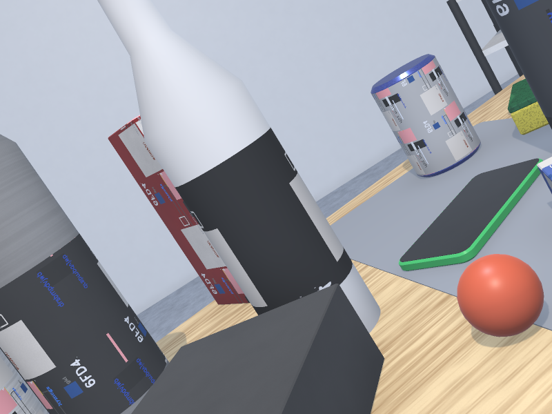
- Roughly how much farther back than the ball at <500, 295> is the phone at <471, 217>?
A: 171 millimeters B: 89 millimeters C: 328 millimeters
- A: 171 millimeters
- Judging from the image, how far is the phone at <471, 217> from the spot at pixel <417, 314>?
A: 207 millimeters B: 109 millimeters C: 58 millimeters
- B: 109 millimeters
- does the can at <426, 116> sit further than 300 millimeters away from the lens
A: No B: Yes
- B: Yes
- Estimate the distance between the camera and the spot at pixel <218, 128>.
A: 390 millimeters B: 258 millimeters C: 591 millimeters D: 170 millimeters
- A: 390 millimeters
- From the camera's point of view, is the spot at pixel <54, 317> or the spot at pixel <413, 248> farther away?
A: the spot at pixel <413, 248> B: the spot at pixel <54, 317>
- A: the spot at pixel <413, 248>
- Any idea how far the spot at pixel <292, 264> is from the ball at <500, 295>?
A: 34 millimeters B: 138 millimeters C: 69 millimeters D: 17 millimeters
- B: 138 millimeters
